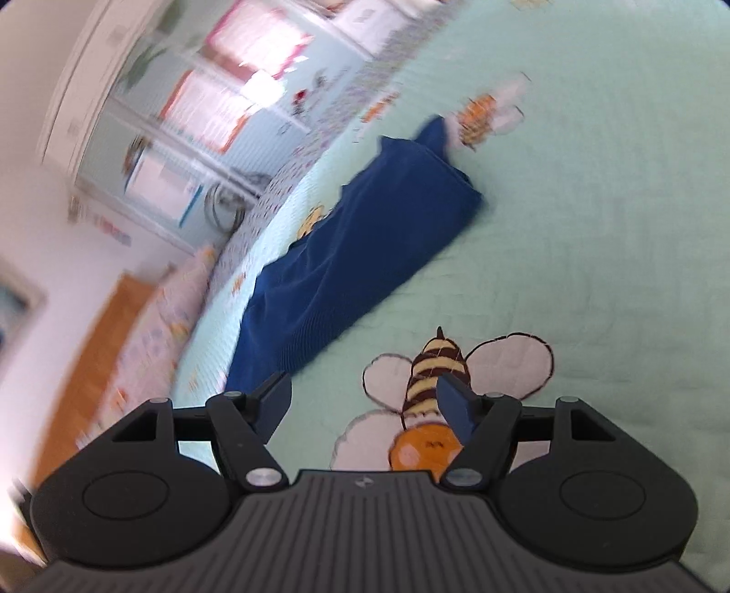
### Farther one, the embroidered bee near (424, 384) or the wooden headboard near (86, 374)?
the wooden headboard

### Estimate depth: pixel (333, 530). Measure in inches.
1.8 inches

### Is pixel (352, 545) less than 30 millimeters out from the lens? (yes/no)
no

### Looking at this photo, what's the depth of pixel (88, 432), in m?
1.056 meters

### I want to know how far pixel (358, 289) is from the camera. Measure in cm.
32.4 centimeters

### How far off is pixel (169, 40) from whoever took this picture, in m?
1.590 meters

